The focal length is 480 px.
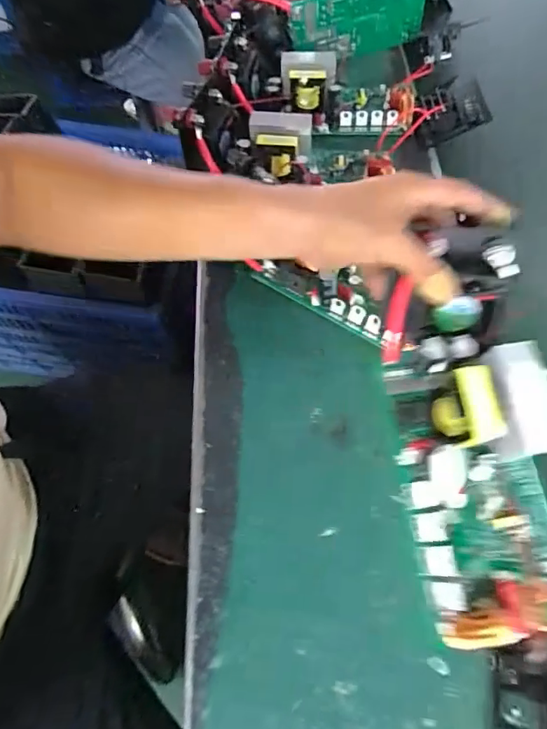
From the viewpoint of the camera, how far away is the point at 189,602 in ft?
1.254

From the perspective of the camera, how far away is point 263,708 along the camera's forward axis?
0.345 metres

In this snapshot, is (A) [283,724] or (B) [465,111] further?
(B) [465,111]

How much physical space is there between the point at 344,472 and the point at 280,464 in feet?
0.182

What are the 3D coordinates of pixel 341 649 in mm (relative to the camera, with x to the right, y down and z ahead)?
(50, 201, 356)

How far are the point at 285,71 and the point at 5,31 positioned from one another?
2.003 meters

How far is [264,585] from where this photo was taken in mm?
387

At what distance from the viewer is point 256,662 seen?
0.357 m

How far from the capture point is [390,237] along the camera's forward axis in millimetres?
294

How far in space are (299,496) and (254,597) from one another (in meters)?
0.083

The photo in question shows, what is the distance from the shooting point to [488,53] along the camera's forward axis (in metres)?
1.279

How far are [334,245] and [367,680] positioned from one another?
302mm

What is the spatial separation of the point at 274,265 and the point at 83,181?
0.210 meters

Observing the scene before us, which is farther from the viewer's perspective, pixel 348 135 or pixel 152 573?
pixel 152 573

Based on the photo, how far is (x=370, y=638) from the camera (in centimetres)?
35.8

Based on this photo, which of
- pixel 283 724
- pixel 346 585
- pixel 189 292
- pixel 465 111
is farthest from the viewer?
pixel 189 292

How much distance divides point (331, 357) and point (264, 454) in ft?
0.351

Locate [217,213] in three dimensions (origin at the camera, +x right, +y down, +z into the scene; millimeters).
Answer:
(-39, -108, 338)

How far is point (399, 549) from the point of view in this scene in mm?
386

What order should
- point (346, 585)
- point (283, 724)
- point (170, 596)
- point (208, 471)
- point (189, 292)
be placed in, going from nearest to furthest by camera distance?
point (283, 724), point (346, 585), point (208, 471), point (189, 292), point (170, 596)

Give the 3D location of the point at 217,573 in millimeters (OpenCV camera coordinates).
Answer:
(-41, 156, 381)

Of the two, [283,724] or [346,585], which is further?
[346,585]

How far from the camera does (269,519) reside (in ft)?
1.352
